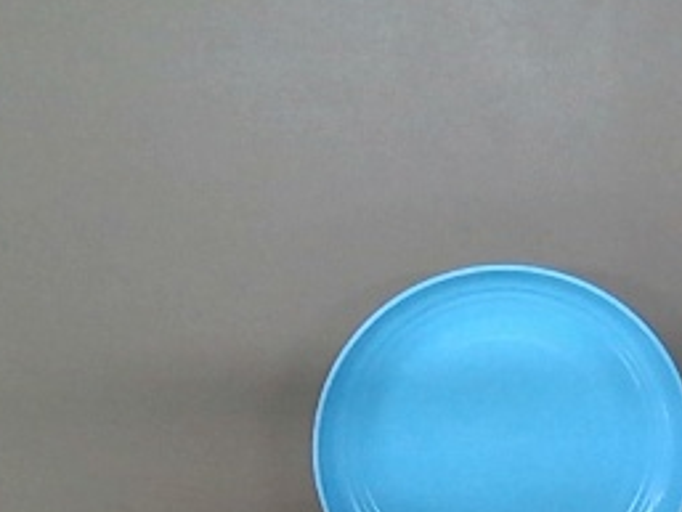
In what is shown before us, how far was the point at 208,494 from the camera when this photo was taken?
56.4cm

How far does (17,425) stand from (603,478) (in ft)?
1.040

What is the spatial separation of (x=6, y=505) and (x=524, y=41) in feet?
1.222

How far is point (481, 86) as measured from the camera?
1.743ft

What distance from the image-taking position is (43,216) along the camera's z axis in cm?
56.4

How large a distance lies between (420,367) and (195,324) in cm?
12.2

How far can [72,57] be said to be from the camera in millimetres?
557

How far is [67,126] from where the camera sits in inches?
22.03

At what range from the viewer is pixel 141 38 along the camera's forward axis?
55.2 centimetres

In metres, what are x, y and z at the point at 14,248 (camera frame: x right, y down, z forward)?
(-0.169, -0.003, 0.567)

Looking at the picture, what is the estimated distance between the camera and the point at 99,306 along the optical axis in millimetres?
564

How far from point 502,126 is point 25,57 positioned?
246 mm

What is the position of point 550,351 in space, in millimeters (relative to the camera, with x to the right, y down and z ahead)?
(110, 50, 530)

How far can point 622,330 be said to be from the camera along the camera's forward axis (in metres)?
0.515

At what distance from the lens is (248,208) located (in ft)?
1.807

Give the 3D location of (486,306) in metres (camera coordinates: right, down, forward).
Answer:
(0.076, 0.026, 0.531)

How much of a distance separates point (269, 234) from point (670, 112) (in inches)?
8.52

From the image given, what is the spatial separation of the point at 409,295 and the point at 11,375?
0.221 meters
